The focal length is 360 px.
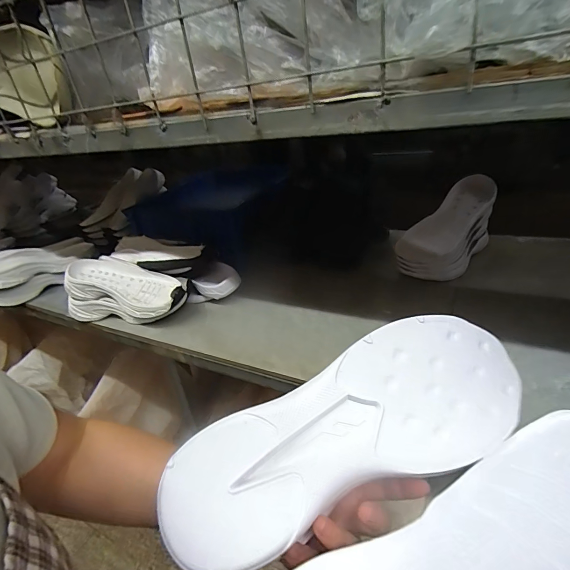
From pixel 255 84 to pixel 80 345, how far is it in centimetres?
143.8

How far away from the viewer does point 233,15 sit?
0.34 m

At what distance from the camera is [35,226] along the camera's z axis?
143.6cm

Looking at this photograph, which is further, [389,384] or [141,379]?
[141,379]

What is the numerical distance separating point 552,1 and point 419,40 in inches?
3.28

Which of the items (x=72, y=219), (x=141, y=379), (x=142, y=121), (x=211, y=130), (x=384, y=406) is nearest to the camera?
(x=384, y=406)

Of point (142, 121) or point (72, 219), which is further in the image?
point (72, 219)

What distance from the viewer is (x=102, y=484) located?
1.037 feet

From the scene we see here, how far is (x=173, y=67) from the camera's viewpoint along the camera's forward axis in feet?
1.31

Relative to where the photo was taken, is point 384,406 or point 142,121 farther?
point 142,121

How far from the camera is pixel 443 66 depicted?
0.954 ft

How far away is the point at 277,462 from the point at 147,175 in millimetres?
1238

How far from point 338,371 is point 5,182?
182.4 cm

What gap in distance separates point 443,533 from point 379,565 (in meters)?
0.05

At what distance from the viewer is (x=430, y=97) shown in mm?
299

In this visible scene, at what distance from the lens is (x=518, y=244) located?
2.798 ft

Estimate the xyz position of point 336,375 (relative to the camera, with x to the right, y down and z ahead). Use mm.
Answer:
(39, 69, 272)

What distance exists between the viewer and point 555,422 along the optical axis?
0.876ft

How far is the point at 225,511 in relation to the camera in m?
0.23

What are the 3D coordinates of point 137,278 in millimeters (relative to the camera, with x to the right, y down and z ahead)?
(-330, -14, 796)

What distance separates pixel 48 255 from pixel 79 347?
0.56 meters

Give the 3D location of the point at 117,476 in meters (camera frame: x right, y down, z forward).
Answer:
(-0.151, 0.173, 0.321)

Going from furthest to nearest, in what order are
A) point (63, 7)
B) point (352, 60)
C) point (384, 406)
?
point (63, 7)
point (352, 60)
point (384, 406)
